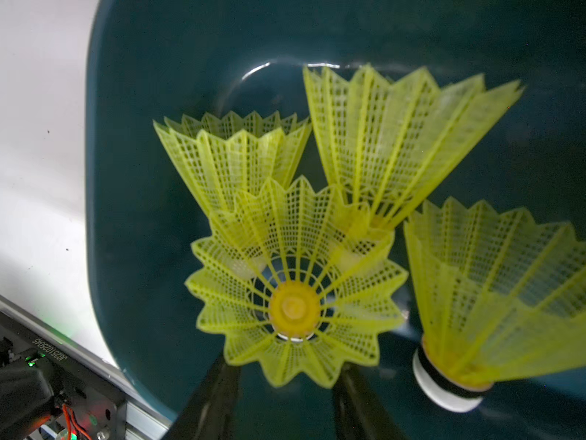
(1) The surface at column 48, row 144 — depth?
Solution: 18.5 centimeters
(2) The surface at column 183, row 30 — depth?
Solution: 9.7 centimeters
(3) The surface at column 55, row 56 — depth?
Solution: 16.8 centimeters
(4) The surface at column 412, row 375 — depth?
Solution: 11.5 centimeters
